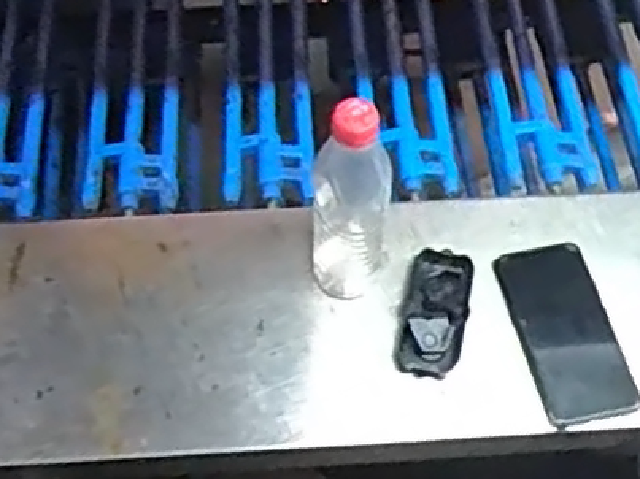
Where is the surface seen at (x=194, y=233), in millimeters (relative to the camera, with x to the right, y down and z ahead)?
(-115, -5, 840)

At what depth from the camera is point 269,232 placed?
83.7 centimetres

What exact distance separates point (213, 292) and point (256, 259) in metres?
0.049

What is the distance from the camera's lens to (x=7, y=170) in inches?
35.21

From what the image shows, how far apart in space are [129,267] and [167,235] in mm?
45

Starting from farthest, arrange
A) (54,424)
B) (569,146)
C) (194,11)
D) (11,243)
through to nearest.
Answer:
(194,11) > (569,146) > (11,243) > (54,424)

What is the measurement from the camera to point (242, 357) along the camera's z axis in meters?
0.777

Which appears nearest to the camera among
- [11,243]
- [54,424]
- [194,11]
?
[54,424]

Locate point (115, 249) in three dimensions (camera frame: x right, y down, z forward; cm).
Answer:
(-18.6, 0.9, 83.3)

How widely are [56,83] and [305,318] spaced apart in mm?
566

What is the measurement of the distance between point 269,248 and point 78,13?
0.640 m

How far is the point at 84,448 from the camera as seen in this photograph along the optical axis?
29.04 inches

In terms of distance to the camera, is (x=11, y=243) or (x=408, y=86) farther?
(x=408, y=86)

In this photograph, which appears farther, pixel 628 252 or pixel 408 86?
pixel 408 86

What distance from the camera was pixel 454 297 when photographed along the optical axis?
78.6 centimetres

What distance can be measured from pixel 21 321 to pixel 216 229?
189 mm

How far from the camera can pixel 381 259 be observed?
0.815m

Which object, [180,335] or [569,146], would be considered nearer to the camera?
[180,335]

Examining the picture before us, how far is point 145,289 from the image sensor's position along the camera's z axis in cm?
81.5

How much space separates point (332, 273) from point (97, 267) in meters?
0.212

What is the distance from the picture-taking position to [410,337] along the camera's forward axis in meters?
0.781

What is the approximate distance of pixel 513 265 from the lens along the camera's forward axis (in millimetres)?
821

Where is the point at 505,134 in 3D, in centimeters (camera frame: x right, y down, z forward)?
(18.9, -10.7, 93.5)
